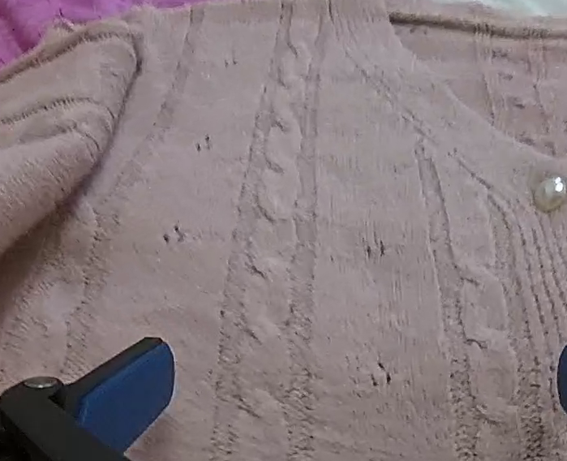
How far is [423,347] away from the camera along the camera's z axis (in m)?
0.178

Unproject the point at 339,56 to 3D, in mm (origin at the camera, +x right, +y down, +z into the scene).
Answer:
(25, -82, 278)

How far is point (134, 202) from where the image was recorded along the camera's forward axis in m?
0.223

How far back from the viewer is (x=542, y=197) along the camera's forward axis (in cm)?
20.7

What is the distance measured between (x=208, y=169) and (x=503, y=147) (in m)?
0.117

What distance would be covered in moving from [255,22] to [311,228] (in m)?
0.139

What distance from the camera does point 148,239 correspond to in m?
0.212

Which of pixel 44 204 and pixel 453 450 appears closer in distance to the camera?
pixel 453 450

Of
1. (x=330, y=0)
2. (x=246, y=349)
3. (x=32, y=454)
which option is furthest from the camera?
(x=330, y=0)

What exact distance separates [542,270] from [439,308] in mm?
38

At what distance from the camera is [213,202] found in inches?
8.73

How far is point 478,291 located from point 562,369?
0.066 metres

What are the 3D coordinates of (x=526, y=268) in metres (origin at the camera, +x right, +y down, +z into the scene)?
(0.080, 0.013, 0.189)

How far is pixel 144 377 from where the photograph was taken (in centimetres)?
12.5

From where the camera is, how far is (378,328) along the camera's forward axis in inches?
7.25

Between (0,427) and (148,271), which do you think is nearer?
(0,427)

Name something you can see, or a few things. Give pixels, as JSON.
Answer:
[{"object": "pink cable-knit cardigan", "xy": [365, 215]}]

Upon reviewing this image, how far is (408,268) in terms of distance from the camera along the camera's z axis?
0.647ft
